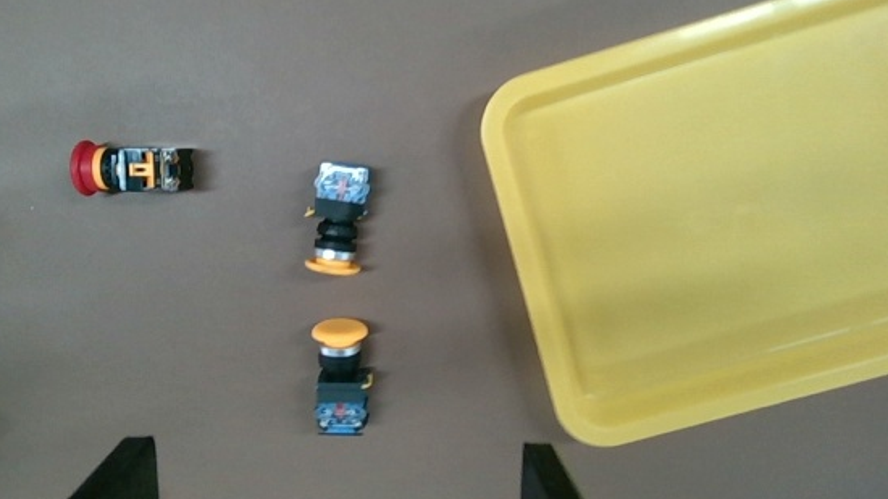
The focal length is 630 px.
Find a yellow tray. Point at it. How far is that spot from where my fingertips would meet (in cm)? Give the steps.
Where the fingertips would meet: at (345, 456), depth ≈ 16.4 cm
Yellow tray: at (706, 209), depth ≈ 43.9 cm
Forward = object depth − fingertip depth = 43.9 − 16.4 = 27.5 cm
Right of the fingertips ≈ 23.7 cm
Down from the fingertips ≈ -7.4 cm
Straight-line distance = √(forward² + right² + down²) = √(27.5² + 23.7² + (-7.4)²) = 37.0 cm
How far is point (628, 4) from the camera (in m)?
0.425
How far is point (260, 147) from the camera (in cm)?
44.9
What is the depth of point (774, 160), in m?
0.433
